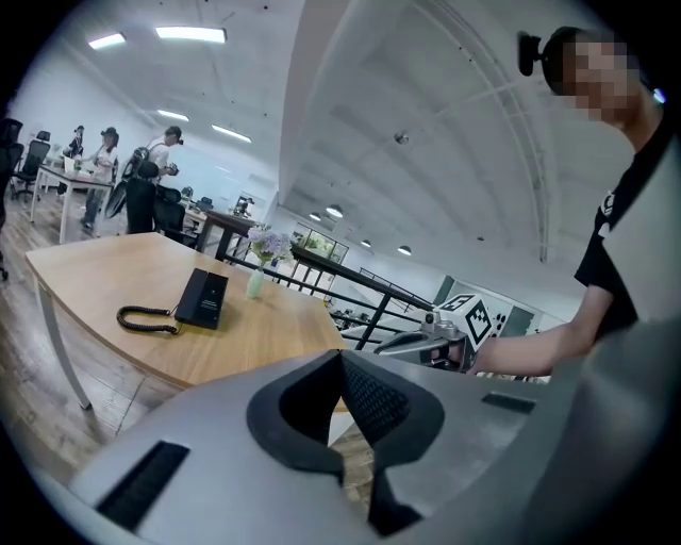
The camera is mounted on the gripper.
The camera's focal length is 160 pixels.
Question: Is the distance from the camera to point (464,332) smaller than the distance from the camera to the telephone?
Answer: yes

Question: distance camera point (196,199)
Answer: 347.5 cm

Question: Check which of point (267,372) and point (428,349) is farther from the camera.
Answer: point (428,349)

